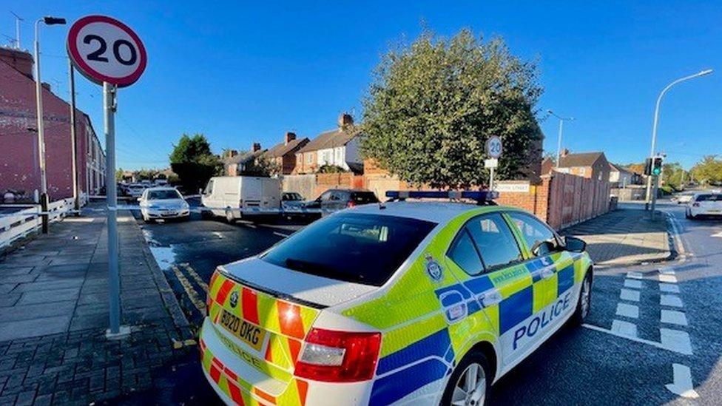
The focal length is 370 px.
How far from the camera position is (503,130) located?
11219mm

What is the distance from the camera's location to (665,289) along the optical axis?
6391mm

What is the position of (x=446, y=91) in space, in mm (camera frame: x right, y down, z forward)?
(2554, -3339, 11133)

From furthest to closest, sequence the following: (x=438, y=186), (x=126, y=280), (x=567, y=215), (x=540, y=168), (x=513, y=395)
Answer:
1. (x=540, y=168)
2. (x=567, y=215)
3. (x=438, y=186)
4. (x=126, y=280)
5. (x=513, y=395)

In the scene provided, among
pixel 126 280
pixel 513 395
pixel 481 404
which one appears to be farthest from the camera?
pixel 126 280

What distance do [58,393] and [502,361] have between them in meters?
3.28

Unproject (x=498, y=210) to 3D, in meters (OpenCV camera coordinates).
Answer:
(1.22, 0.07, 3.30)

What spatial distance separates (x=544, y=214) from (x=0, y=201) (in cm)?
2985

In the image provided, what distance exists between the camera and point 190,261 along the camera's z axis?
7.73 meters

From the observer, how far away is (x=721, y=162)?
237 ft

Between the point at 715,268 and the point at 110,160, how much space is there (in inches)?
448

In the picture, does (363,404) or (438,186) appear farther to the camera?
(438,186)

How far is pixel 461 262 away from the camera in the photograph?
2527mm

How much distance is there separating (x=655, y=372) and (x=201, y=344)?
3.99 m

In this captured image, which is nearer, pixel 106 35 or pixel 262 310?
pixel 262 310

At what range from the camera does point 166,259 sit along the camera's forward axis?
798 cm

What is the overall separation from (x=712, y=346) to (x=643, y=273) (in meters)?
4.04

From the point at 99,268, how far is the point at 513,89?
11482mm

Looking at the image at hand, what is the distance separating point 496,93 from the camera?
37.2 ft

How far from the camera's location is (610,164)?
78.2 meters

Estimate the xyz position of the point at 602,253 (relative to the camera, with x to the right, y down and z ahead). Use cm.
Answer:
(620, 129, 956)

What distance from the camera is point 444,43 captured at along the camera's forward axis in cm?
1195

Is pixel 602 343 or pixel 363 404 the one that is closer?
pixel 363 404
